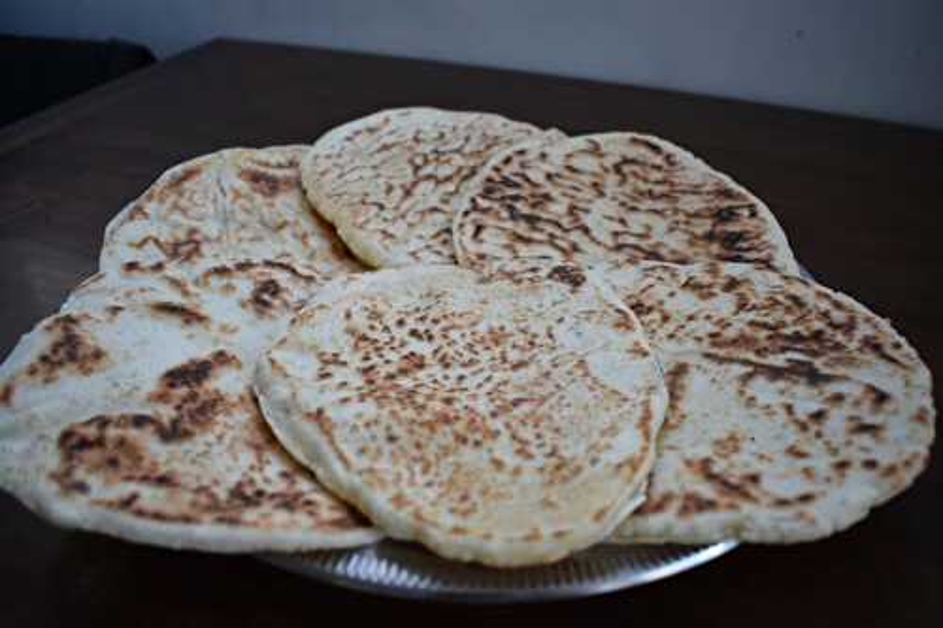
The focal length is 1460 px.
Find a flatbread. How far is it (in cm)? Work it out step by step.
Position in the image: (472, 406)
Opposite edges: (257, 372), (653, 440)
Apparent span = sqrt((653 - 257)^2 + (440 - 372)^2) = 402 px
Real span: about 17.1 cm
Depth = focal length * real span / apparent span = 1460 * 17.1 / 402 = 62.1 cm
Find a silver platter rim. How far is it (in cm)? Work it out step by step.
Position in the image: (430, 566)
Opposite edges: (261, 559), (736, 544)
Apparent span = sqrt((736 - 261)^2 + (559 - 544)^2) = 475 px
Real span: about 18.1 cm
Depth = focal length * real span / apparent span = 1460 * 18.1 / 475 = 55.6 cm
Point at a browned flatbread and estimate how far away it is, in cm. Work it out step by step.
Position in the image: (612, 208)
Opposite edges: (464, 197), (774, 219)
Apparent span = sqrt((774 - 464)^2 + (219 - 197)^2) = 311 px
Real span: about 16.8 cm
Depth = focal length * real span / apparent span = 1460 * 16.8 / 311 = 78.9 cm
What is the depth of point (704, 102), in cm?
101.6
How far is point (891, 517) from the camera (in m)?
0.63
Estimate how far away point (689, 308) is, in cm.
68.9
